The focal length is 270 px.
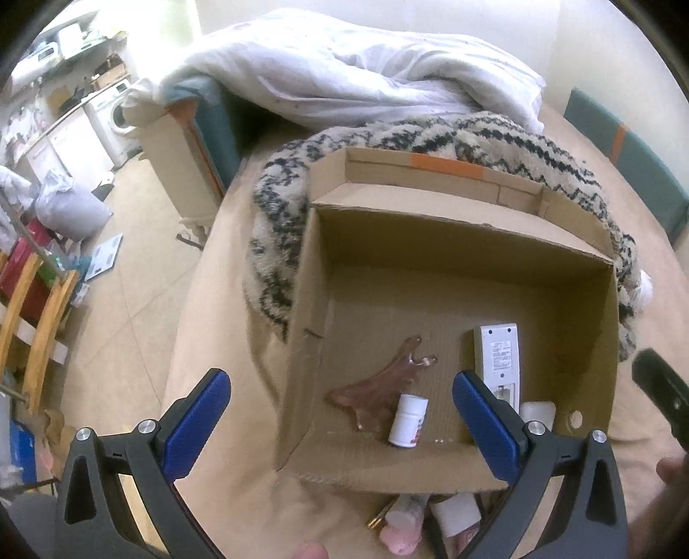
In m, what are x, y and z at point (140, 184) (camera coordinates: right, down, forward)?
(-1.415, -0.760, 1.356)

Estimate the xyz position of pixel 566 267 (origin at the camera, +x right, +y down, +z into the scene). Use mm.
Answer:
(214, -24, 185)

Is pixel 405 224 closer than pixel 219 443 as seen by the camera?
Yes

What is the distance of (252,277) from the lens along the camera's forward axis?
28.1cm

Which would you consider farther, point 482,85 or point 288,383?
point 482,85

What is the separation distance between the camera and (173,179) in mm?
691

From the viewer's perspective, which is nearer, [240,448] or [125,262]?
[240,448]

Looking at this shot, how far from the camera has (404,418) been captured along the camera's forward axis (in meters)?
0.214

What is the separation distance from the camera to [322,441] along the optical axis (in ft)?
0.684

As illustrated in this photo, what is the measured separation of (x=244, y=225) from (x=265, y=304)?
17.0cm

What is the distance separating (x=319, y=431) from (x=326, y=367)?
0.065m

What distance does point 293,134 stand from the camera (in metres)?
0.508

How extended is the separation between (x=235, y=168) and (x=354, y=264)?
357 millimetres

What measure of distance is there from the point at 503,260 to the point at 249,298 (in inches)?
10.48

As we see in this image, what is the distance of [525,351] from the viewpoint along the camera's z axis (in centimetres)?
23.5

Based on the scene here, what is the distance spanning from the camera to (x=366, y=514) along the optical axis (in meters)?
0.183

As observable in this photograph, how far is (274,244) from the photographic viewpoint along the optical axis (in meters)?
0.260
